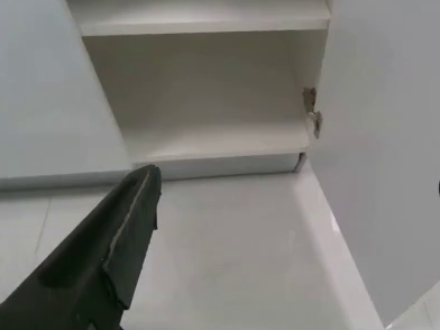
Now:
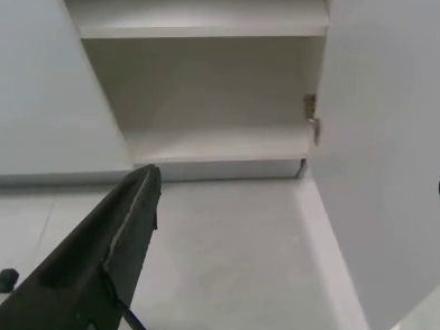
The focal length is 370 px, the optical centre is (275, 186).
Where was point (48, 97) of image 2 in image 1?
[46, 96]
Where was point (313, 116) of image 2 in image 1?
[313, 109]
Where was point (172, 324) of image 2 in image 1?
[180, 322]
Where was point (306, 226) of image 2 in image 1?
[308, 219]
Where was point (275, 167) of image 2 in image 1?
[274, 162]
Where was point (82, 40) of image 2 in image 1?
[83, 38]
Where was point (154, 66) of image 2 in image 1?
[147, 64]
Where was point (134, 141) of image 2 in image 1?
[132, 140]
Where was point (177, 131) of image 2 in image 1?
[176, 129]
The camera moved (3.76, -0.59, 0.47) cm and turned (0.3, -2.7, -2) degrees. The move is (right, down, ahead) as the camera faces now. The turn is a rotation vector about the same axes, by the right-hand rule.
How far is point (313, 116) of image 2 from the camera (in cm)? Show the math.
Match in image 1: (313, 109)
Lens distortion: small
Without the rotation = (313, 109) rotated by (-0.3, 2.7, 2) degrees = (333, 112)
Disparity in x = 333 − 313 = 20 px
Pixels from centre = 333 − 275 = 58 px
Depth = (focal length × move right − pixels from centre × move ahead) ÷ disparity = (370 × 3.76 − 58 × 0.47) ÷ 20 = (1391.2 − 27.26) ÷ 20 = 1363.94 ÷ 20 = 68.2 cm
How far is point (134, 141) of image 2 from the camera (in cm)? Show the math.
Match in image 1: (132, 140)
Lens distortion: small
Without the rotation = (132, 140) rotated by (-0.3, 2.7, 2) degrees = (153, 138)
Disparity in x = 153 − 134 = 19 px
Pixels from centre = 153 − 275 = -122 px
Depth = (focal length × move right − pixels from centre × move ahead) ÷ disparity = (370 × 3.76 − (-122) × 0.47) ÷ 19 = (1391.2 − (-57.34)) ÷ 19 = 1448.54 ÷ 19 = 76.2 cm
